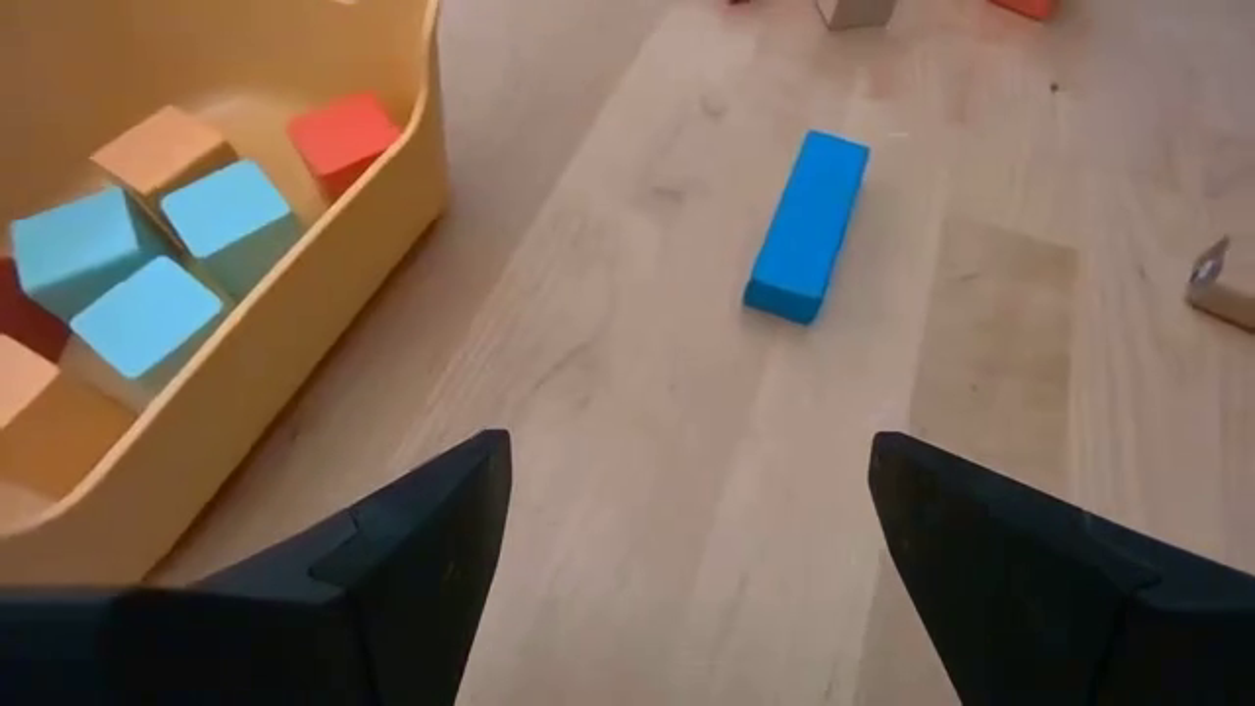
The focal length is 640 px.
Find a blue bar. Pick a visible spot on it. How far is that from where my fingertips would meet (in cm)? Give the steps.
Where the fingertips would meet: at (691, 471), depth ≈ 11.0 cm
Blue bar: at (804, 224), depth ≈ 21.5 cm
Ahead = object depth - fingertip depth = 21.5 - 11.0 = 10.5 cm
Right of the fingertips ≈ 4.8 cm
Down from the fingertips ≈ -6.5 cm
Total distance = sqrt(ahead^2 + right^2 + down^2) = sqrt(10.5^2 + 4.8^2 + (-6.5)^2) = 13.2 cm
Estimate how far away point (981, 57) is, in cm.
28.4
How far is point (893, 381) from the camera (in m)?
0.203
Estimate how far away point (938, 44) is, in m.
0.288
